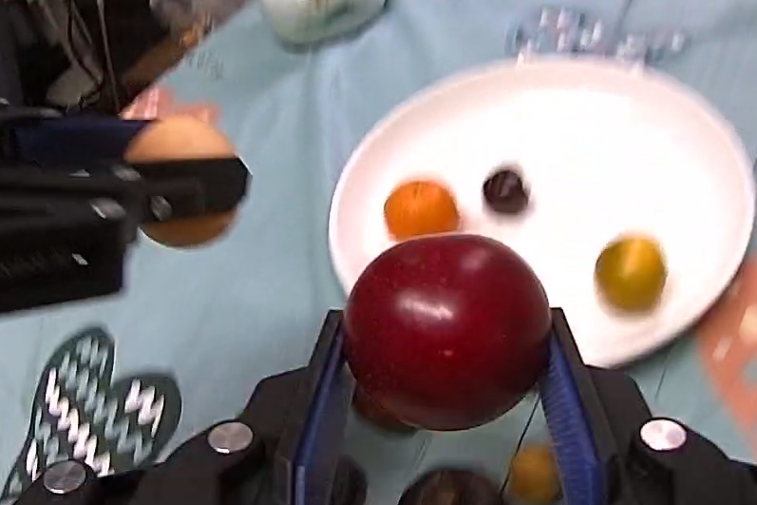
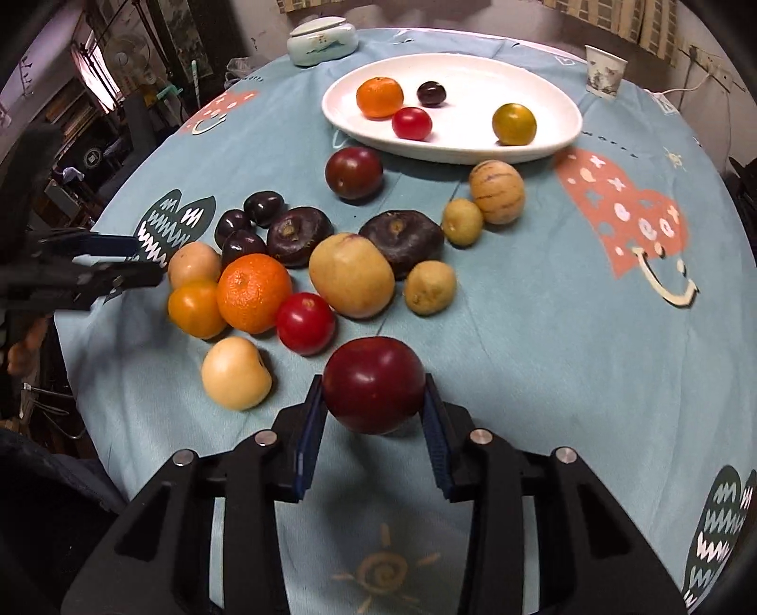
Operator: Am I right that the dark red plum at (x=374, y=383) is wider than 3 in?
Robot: No.
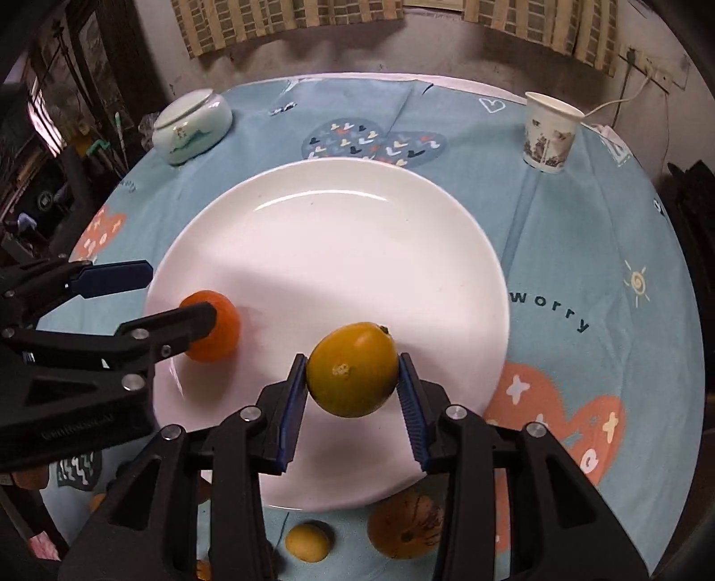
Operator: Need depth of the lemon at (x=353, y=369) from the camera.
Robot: It's 3.8 in away.
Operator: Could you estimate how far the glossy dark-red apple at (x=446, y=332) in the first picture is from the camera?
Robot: It's roughly 3.8 in from the lens.
